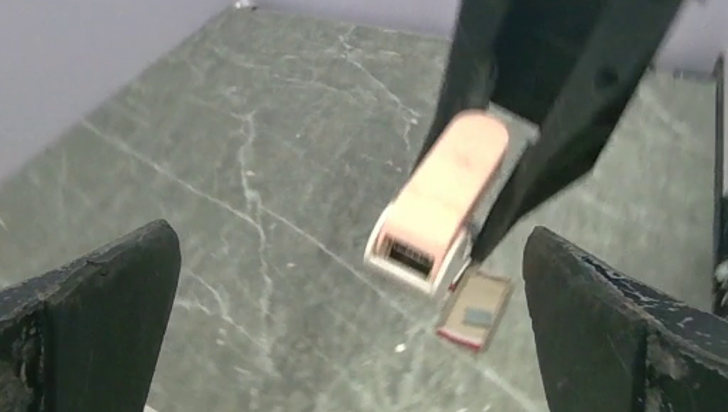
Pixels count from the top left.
Does the spot at pixel (465, 193) lie farther from the camera than the spot at pixel (286, 408)?
[1] Yes
[2] No
-> [2] No
how far away is the spot at pixel (192, 334) from the camera in this shot
[1] 79.3 cm
[2] 51.2 cm
-> [2] 51.2 cm
So how far away from us is the spot at pixel (488, 306) in this picture?
[1] 31.1 cm
[2] 138.4 cm
[3] 84.1 cm
[4] 51.1 cm
-> [4] 51.1 cm
